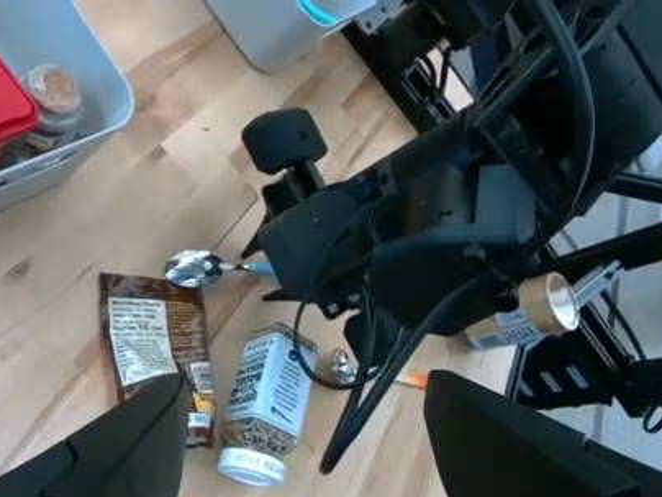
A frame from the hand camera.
Would you mind estimating how wide the jar near (266, 410) is? (Unit: centimeters)

5.5

Tell me how far it is between the brown packet near (153, 312) and the jar near (266, 410). (Unit: centimeters)

10.2

How long is the jar near (266, 410)? (Unit: centimeters)

11.1

